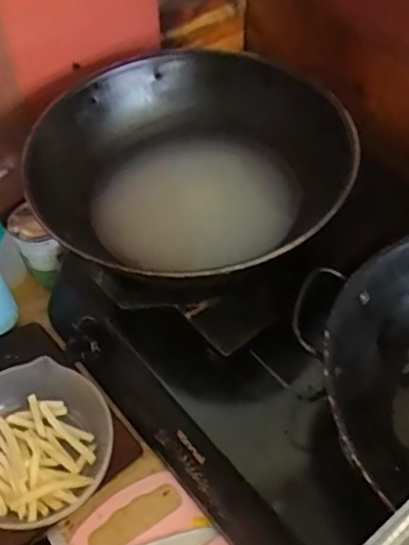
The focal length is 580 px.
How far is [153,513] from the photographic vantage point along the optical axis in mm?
596

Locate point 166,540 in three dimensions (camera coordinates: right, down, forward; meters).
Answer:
(-0.038, 0.273, 0.577)

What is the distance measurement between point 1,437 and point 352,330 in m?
0.394

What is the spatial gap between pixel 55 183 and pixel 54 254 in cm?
10.2

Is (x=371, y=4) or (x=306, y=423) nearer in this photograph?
(x=306, y=423)

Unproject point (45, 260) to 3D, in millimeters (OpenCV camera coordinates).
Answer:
(-195, -15, 717)

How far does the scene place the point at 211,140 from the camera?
0.658 meters

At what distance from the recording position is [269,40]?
83.3cm

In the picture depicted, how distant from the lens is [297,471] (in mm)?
662

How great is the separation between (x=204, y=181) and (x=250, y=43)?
0.907ft

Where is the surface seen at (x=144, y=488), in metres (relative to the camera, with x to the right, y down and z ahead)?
(-0.064, 0.233, 0.613)

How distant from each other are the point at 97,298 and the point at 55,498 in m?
0.244

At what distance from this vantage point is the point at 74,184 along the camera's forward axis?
25.77 inches

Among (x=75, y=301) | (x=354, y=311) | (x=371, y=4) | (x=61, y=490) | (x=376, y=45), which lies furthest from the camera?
(x=371, y=4)

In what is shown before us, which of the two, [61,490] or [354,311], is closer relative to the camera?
[354,311]

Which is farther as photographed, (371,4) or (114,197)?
(371,4)

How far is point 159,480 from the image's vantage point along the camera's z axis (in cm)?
61.7

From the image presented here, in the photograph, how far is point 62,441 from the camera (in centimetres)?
62.7

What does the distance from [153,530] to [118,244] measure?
29.9cm

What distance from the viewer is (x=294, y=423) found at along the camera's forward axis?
67.3 centimetres

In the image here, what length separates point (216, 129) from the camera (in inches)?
25.79

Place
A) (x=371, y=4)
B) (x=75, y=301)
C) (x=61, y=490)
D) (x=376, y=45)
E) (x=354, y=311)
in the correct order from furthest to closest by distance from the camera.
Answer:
(x=371, y=4) → (x=75, y=301) → (x=376, y=45) → (x=61, y=490) → (x=354, y=311)

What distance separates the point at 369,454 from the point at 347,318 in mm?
136
